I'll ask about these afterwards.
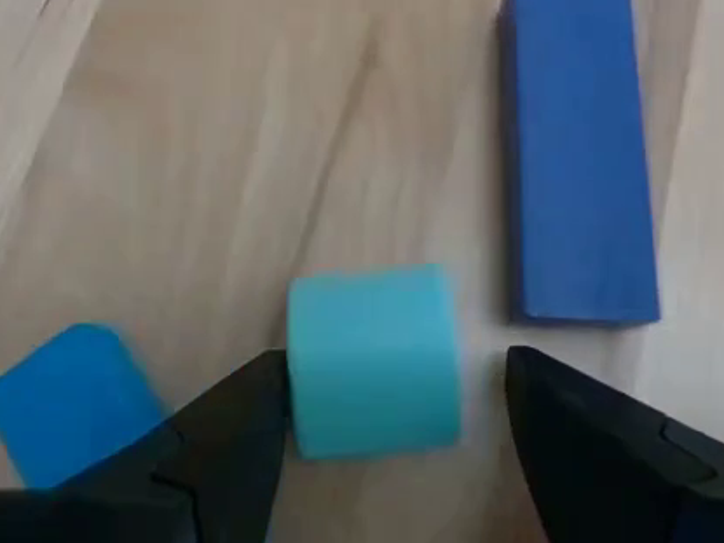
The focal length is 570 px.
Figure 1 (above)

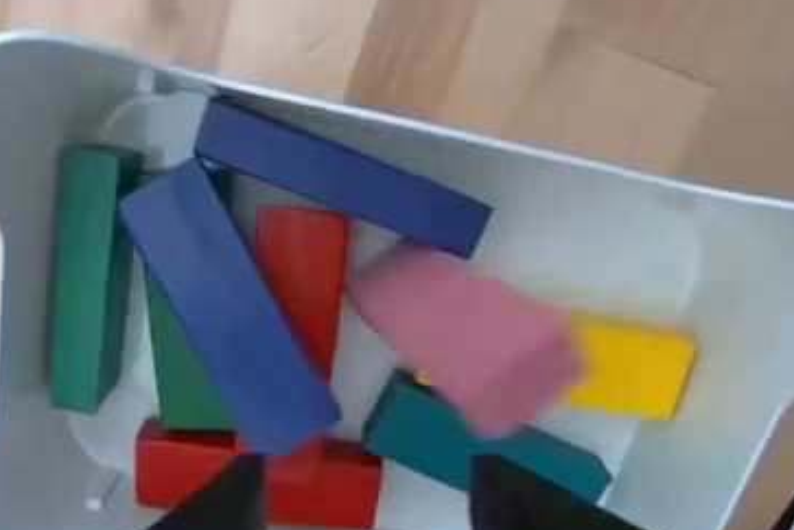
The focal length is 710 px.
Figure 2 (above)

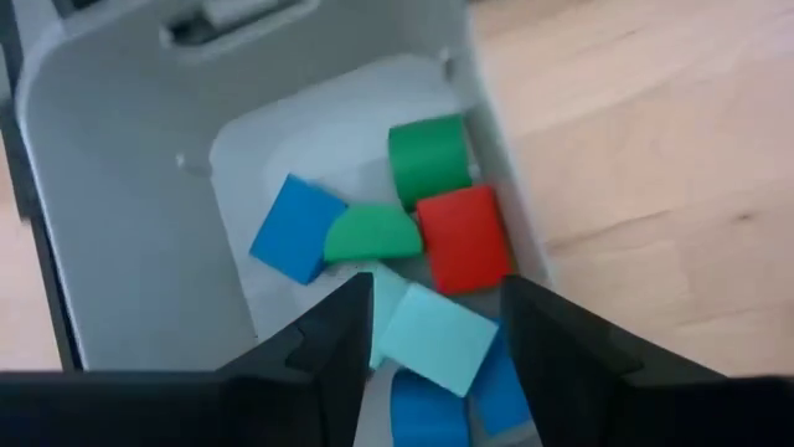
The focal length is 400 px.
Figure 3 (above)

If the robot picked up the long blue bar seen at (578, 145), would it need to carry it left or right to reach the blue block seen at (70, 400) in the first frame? left
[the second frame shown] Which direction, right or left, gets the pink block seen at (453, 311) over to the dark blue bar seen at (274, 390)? left
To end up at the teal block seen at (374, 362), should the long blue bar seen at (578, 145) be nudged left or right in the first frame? left
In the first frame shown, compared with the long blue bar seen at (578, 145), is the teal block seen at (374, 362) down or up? down
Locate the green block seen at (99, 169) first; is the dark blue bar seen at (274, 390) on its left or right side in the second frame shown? right
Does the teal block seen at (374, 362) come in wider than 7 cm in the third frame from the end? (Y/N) N.
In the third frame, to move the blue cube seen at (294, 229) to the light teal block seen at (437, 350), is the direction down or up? down
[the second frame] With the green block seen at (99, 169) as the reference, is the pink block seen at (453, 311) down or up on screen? down
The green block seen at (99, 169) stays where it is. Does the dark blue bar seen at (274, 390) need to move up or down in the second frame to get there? up
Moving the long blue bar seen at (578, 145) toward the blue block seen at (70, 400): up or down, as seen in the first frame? down
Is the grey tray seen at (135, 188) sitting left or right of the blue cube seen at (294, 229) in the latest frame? left
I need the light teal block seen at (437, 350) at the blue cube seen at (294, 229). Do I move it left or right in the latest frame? left
